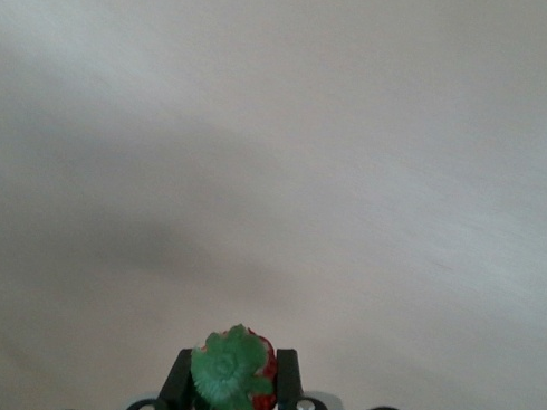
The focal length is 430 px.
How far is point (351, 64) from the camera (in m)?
0.260
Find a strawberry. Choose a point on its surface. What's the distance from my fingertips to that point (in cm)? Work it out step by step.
Where the fingertips would meet: at (237, 371), depth ≈ 16.4 cm
Strawberry: at (234, 369), depth ≈ 13.2 cm
Ahead = object depth − fingertip depth = 13.2 − 16.4 = -3.2 cm
Right of the fingertips ≈ 0.1 cm
Down from the fingertips ≈ -1.2 cm
Distance = √(ahead² + right² + down²) = √((-3.2)² + 0.1² + (-1.2)²) = 3.4 cm
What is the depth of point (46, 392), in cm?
28.6
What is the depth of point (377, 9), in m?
0.256
